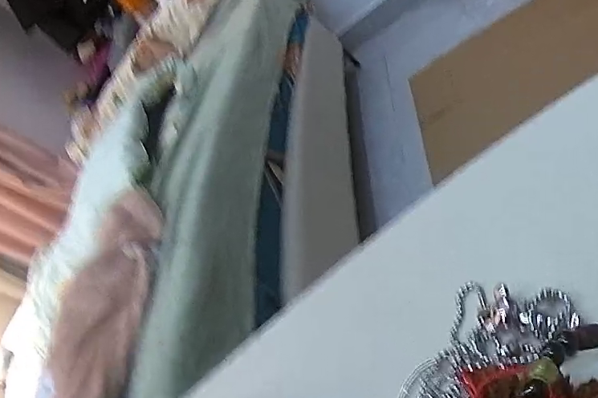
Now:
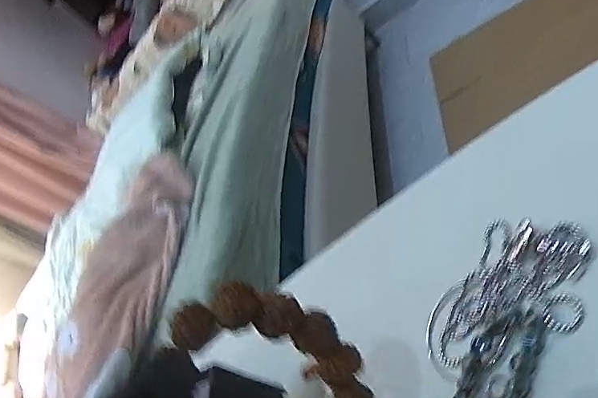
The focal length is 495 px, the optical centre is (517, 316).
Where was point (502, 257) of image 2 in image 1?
[478, 327]
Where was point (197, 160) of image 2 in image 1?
[168, 197]
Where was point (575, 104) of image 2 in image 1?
[559, 138]
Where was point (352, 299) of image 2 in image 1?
[324, 363]
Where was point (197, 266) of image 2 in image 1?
[168, 314]
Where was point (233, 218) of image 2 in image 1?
[204, 261]
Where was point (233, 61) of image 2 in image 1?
[207, 89]
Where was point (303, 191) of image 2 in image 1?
[279, 226]
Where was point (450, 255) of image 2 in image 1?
[420, 323]
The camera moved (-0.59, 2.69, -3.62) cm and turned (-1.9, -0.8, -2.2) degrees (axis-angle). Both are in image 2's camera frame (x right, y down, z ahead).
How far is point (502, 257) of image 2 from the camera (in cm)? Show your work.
Match in image 1: (478, 327)
Lens distortion: small
Corrected for the turn = (478, 327) rotated by (1.9, 0.8, 2.2) degrees = (485, 309)
Parallax in y = 309 - 257 = 52 px
Pixels from centre = 309 - 316 = -7 px
Depth = (focal length * move down - pixels from centre * move ahead) / parallax = (495 * 2.69 - (-7) * (-3.62)) / 52 = (1331.55 - 25.34) / 52 = 1306.21 / 52 = 25.1 cm
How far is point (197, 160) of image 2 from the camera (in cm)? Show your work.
Match in image 1: (168, 197)
Lens distortion: too large to triangulate
Depth: about 63.8 cm
